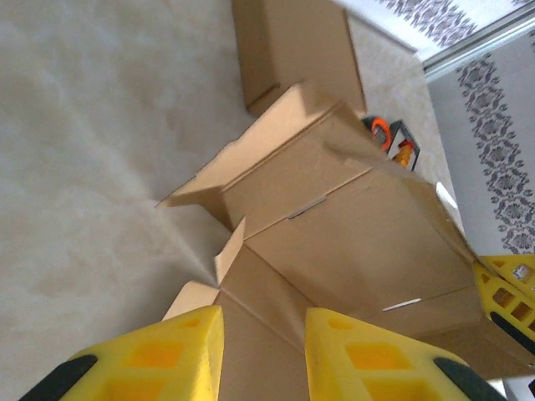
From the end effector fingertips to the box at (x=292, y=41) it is 32 cm.
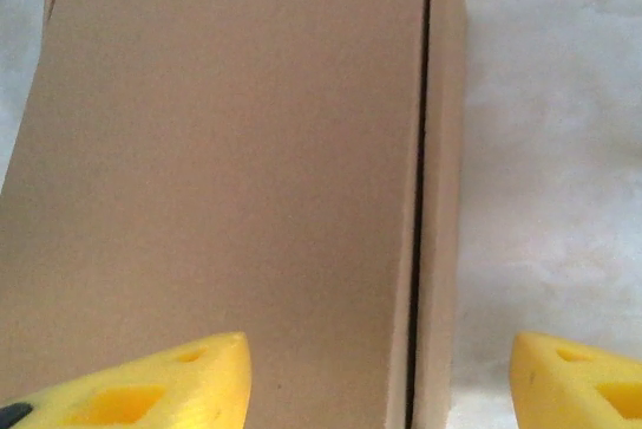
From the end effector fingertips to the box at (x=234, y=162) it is 7 cm.
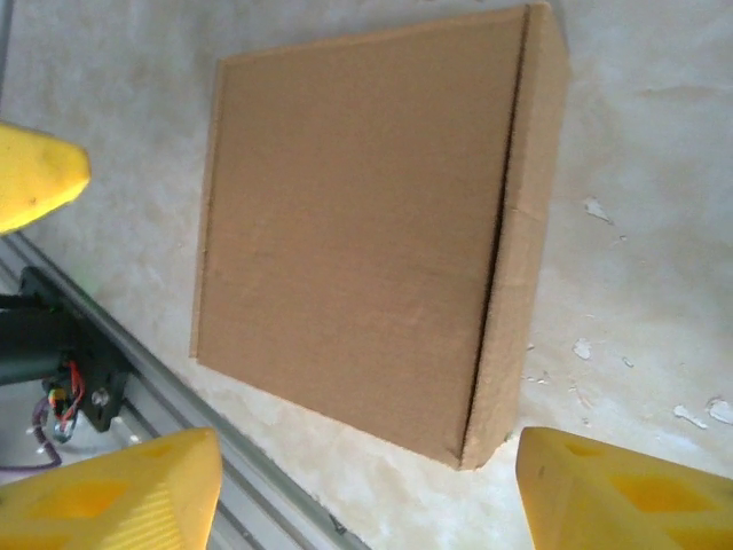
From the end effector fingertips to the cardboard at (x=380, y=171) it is 11 cm.
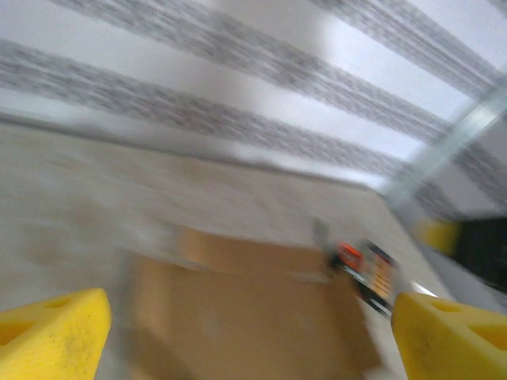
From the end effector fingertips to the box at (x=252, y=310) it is 34 cm.
